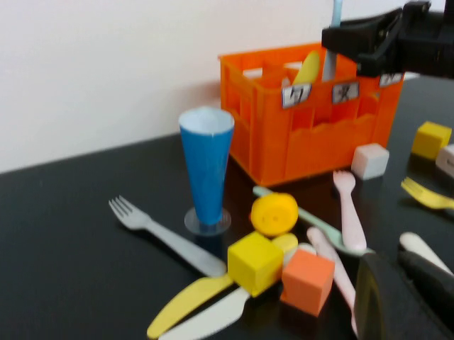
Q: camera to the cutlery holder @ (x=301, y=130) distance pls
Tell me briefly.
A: Close to 0.510 metres.
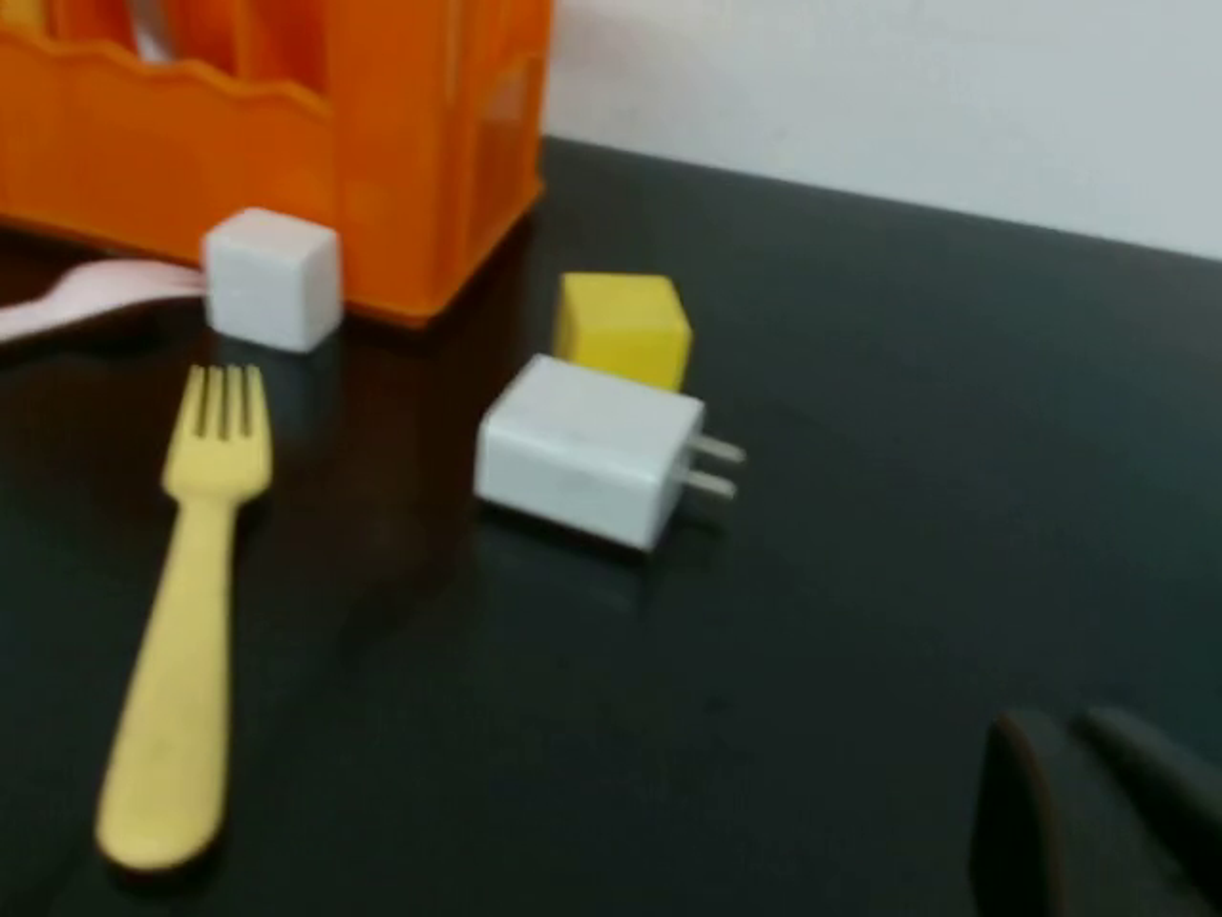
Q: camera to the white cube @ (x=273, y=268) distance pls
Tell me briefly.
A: Close to 0.373 metres.
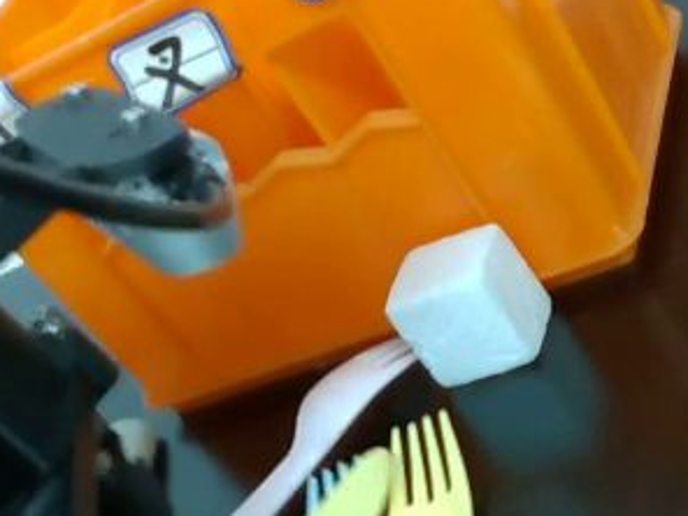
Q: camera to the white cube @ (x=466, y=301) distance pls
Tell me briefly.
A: Close to 0.409 metres.
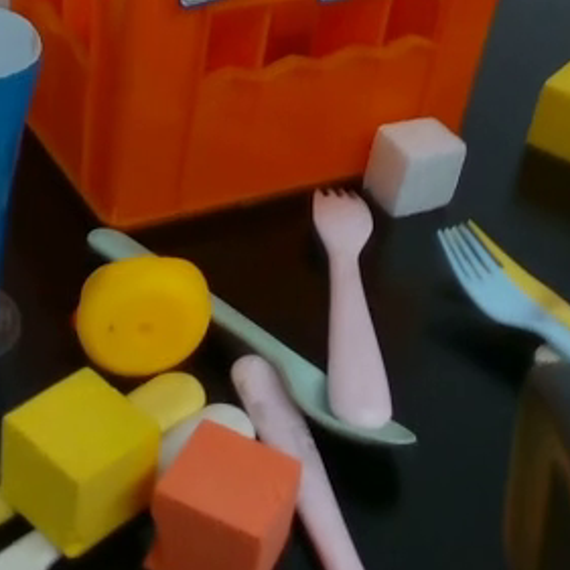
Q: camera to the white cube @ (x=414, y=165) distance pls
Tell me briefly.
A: Close to 0.552 metres.
